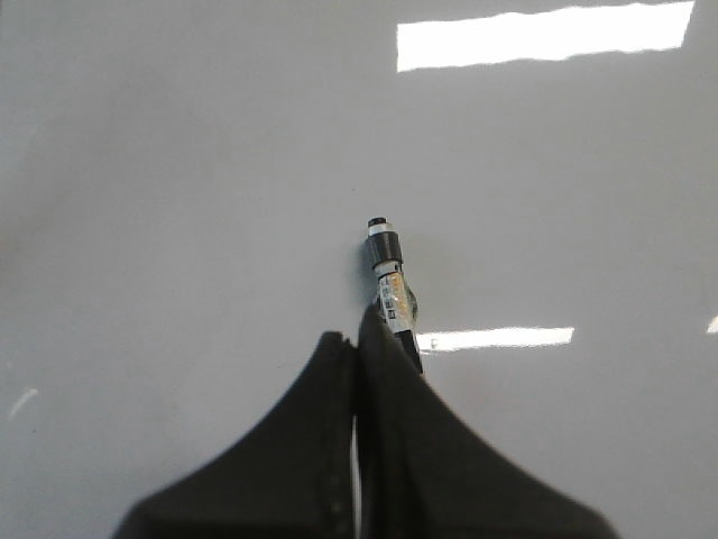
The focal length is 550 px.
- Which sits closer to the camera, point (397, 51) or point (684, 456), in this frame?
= point (684, 456)
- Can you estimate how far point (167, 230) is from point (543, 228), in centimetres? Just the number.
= 27.1
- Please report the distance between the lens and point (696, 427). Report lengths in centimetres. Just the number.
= 36.1
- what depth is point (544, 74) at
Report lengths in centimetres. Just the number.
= 43.1
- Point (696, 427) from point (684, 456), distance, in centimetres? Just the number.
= 2.0
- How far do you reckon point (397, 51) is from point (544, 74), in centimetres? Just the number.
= 11.6
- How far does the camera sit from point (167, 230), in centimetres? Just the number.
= 39.8
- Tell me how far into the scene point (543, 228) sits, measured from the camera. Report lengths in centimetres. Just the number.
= 39.8
